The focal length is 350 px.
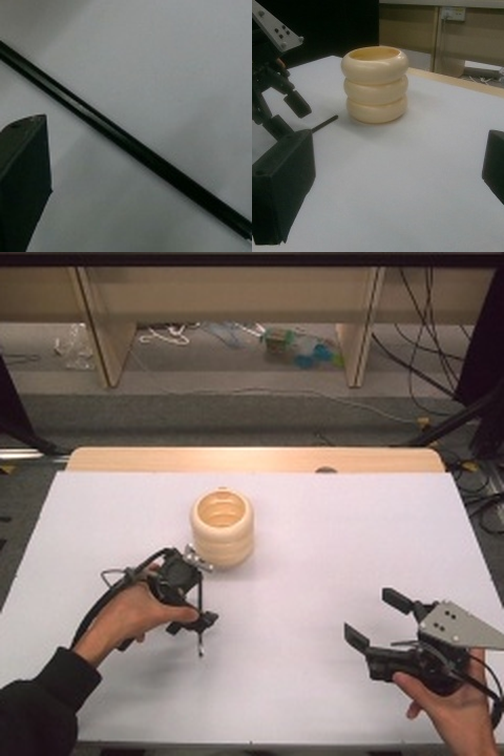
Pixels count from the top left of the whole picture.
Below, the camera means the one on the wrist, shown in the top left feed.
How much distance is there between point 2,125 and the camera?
0.415 feet

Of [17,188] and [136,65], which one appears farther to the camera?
[136,65]

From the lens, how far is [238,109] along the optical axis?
124 millimetres

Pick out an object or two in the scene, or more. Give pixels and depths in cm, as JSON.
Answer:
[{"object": "thin black pen", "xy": [130, 144], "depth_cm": 12.3}]

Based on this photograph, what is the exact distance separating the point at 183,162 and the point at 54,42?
0.064m

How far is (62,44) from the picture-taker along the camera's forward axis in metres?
0.130

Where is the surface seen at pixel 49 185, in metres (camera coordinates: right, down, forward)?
(-0.021, 0.016, 0.098)

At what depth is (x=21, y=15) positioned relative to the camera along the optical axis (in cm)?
13.2

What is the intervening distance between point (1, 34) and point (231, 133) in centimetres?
9.2

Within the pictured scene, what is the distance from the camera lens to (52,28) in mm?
131

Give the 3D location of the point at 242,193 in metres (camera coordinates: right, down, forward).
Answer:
(0.040, 0.023, 0.121)

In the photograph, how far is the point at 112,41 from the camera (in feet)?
0.423

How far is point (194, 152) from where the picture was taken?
0.123 m

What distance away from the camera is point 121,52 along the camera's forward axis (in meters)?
0.128

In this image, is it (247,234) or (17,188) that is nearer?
(17,188)

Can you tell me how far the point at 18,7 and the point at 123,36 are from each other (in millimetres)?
42

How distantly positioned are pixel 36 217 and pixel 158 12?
0.085 m
